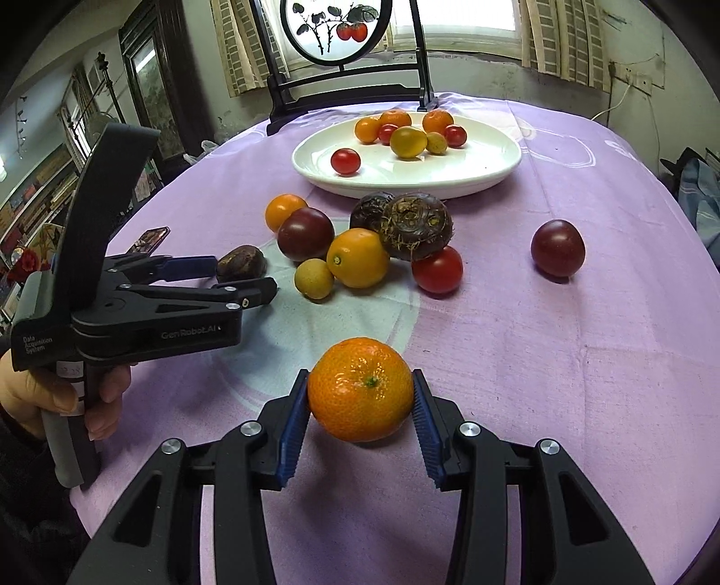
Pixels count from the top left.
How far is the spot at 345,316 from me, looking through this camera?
16.9 cm

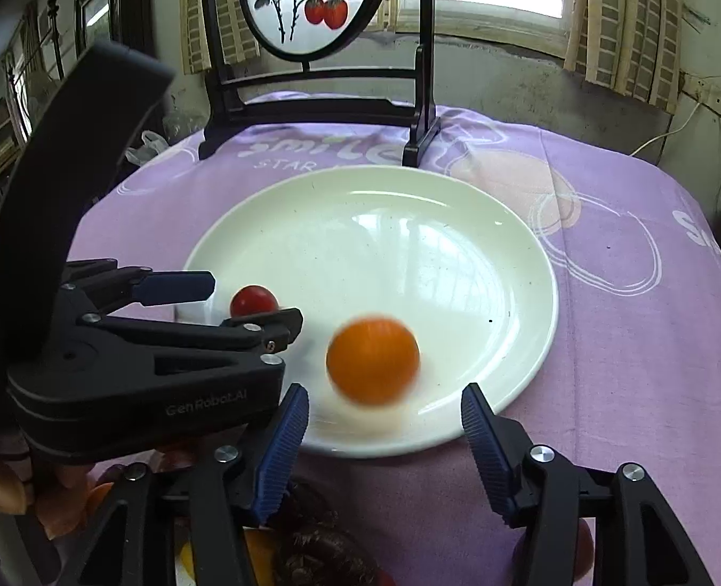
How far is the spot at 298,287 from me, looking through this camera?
23.5 cm

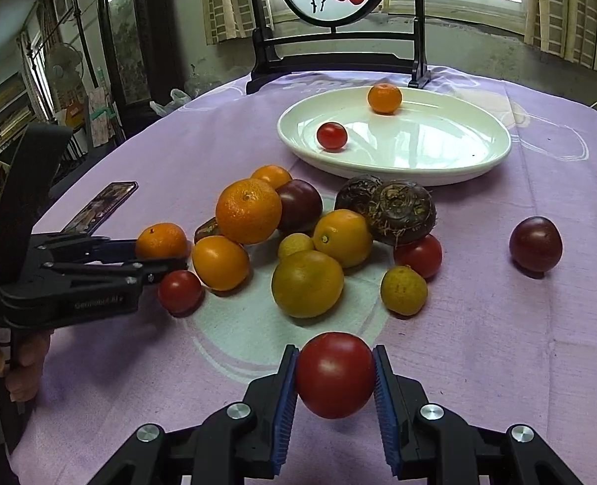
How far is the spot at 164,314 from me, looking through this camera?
19.9 cm

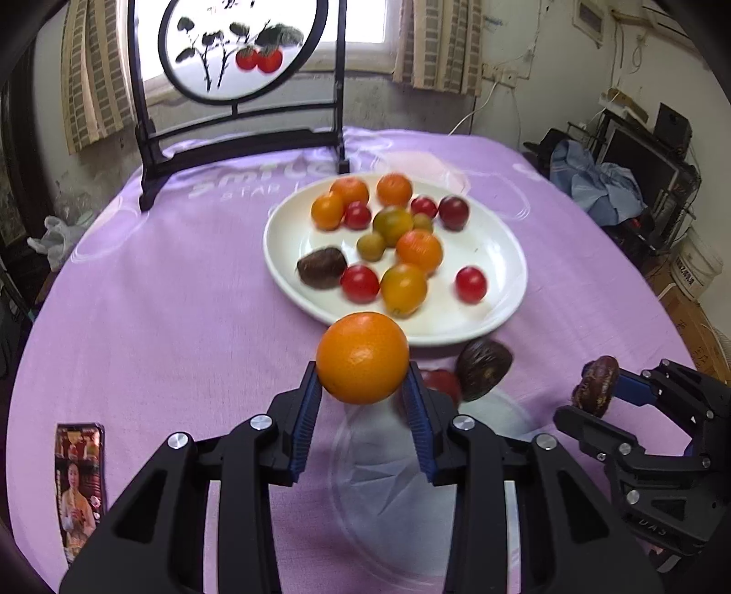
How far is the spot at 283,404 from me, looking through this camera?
9.0 cm

